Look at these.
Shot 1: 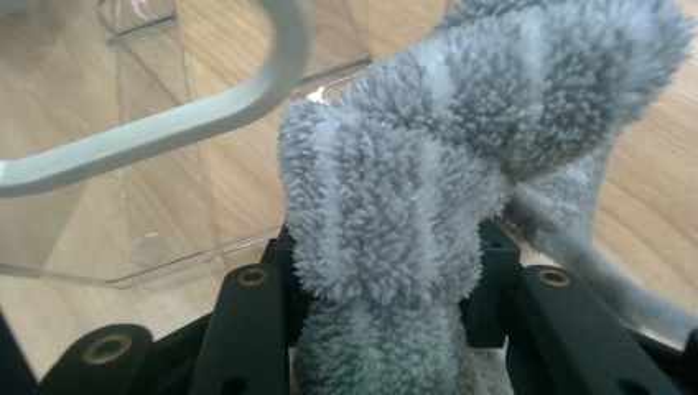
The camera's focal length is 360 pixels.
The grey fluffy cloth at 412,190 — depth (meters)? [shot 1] 0.071 m
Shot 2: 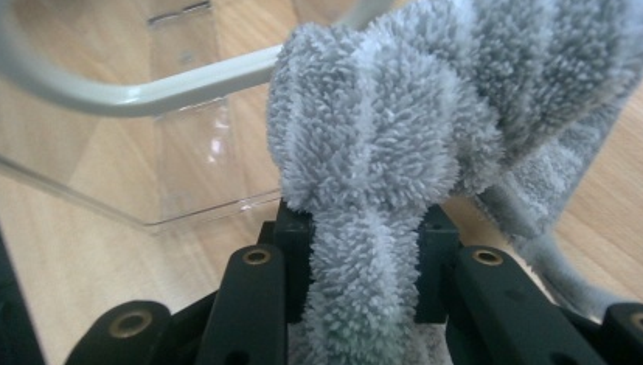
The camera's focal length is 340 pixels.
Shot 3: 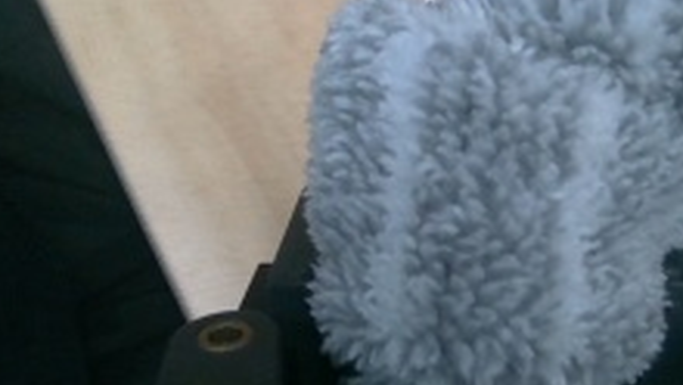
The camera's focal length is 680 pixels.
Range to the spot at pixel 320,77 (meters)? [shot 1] 0.193 m
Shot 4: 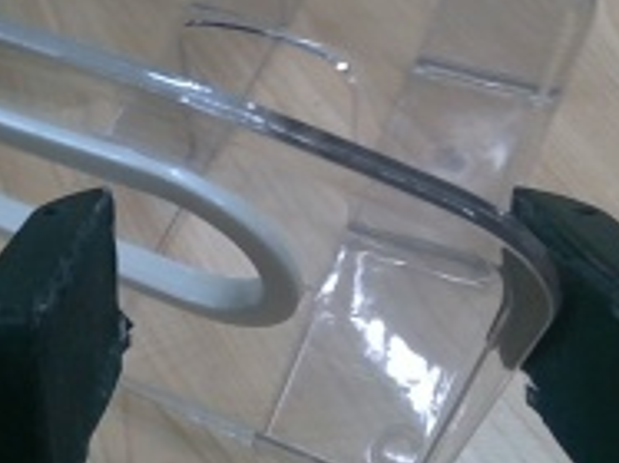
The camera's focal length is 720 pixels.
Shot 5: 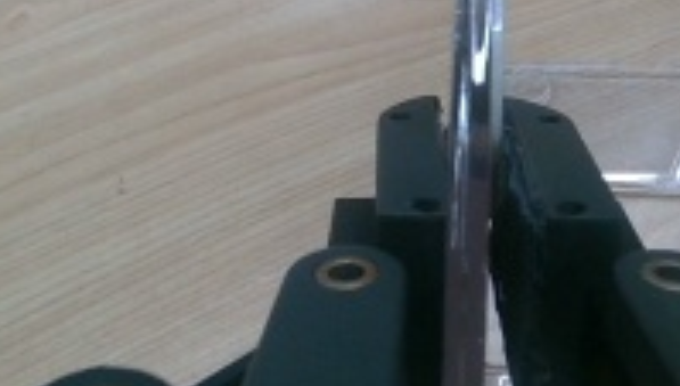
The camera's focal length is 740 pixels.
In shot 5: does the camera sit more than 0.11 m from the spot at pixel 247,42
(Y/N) Y
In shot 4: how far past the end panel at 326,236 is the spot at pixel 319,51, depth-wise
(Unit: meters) 0.044 m
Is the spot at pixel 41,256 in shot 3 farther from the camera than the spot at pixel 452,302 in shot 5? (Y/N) Y
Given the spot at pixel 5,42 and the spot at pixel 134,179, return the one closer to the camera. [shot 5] The spot at pixel 134,179
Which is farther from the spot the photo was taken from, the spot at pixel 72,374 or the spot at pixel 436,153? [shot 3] The spot at pixel 72,374
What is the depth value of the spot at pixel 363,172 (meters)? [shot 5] 0.230 m
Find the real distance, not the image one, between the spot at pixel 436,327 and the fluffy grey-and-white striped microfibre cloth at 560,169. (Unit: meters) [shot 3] 0.021 m
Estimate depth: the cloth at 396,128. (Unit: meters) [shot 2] 0.075 m
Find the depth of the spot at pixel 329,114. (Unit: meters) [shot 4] 0.267 m
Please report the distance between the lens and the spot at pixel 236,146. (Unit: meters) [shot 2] 0.190 m
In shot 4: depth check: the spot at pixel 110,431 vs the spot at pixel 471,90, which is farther The spot at pixel 471,90
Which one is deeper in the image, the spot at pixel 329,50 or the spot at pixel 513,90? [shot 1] The spot at pixel 329,50
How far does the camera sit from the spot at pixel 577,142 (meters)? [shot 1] 0.072 m
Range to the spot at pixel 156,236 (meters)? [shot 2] 0.175 m
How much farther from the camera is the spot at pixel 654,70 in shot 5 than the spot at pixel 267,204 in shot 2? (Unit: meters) 0.060 m
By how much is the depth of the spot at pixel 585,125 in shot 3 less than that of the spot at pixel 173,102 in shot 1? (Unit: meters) 0.132 m
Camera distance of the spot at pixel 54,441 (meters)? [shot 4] 0.071 m
